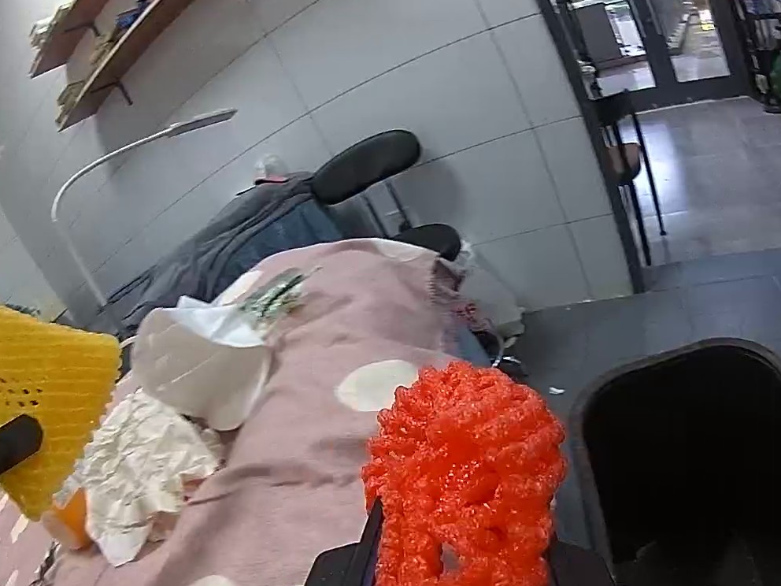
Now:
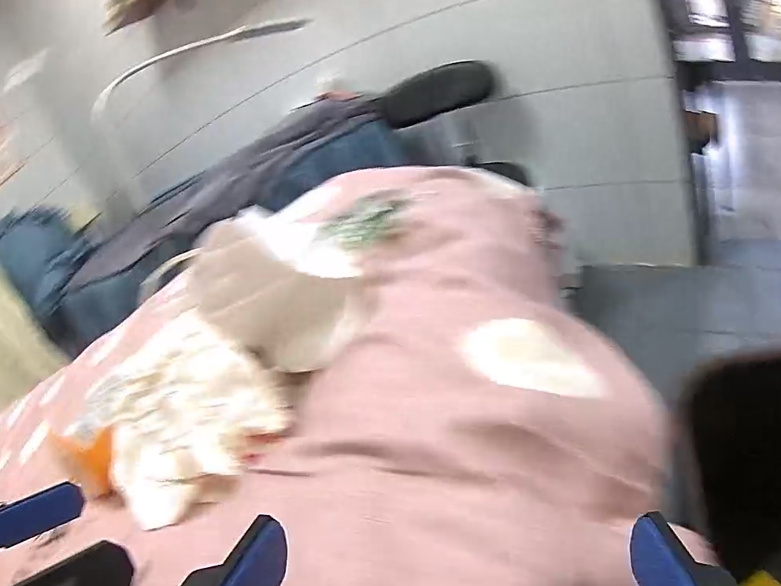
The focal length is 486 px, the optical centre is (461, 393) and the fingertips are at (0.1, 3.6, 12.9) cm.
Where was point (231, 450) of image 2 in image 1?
[175, 493]
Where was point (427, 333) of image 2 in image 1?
[311, 381]
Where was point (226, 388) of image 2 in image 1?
[169, 445]
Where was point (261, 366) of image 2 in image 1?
[200, 428]
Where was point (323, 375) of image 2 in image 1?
[243, 427]
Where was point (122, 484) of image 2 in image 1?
[95, 535]
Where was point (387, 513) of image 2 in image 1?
[271, 514]
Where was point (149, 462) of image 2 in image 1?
[114, 514]
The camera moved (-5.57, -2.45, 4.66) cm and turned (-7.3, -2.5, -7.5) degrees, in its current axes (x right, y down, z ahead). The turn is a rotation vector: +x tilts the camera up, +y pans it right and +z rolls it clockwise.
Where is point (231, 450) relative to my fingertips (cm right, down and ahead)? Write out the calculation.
Match in image 1: (175, 493)
Lens distortion: too large to triangulate
Depth by eye ≈ 23.7 cm
Right of the camera ≈ -12.3 cm
Down from the camera ≈ 3.1 cm
From the fingertips = (right, down, depth) − fingertips = (-12.3, 3.1, 23.7) − (0.1, 3.6, 12.9) = (-12.4, -0.5, 10.8) cm
If I closed now, would that point be between the fingertips? no
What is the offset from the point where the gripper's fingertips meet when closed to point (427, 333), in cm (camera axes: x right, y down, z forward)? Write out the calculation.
Match in image 1: (311, 381)
Lens distortion: small
Without the rotation = (311, 381) rotated by (7.3, 2.5, 7.5) degrees = (339, 301)
Parallax in x = 339 − 427 = -88 px
Pixels from centre = 339 − 461 = -122 px
Depth = (focal length × move right − pixels from centre × move ahead) / parallax = (486 × (-5.57) − (-122) × 4.66) / (-88) = (-2707.02 − (-568.52)) / (-88) = -2138.5 / (-88) = 24.3 cm
Right of the camera = (x − centre x) × depth / focal length = (427 − 461) × 24.3 / 486 = -1.7 cm
Down from the camera = (y − centre y) × depth / focal length = (333 − 393) × 24.3 / 486 = -3.0 cm
From the fingertips = (right, down, depth) − fingertips = (-1.7, -3.0, 24.3) − (0.1, 3.6, 12.9) = (-1.8, -6.6, 11.4) cm
If I closed now, would that point be between the fingertips? no
